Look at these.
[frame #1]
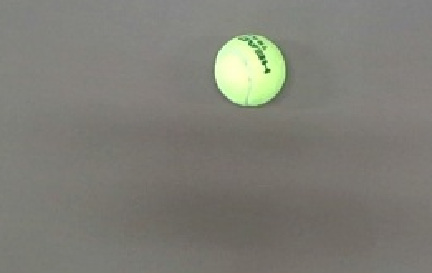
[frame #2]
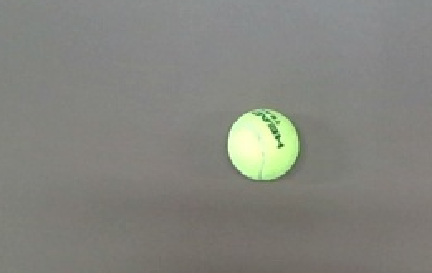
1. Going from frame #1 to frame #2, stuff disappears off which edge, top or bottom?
Bottom.
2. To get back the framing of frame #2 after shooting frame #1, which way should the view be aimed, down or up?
Up.
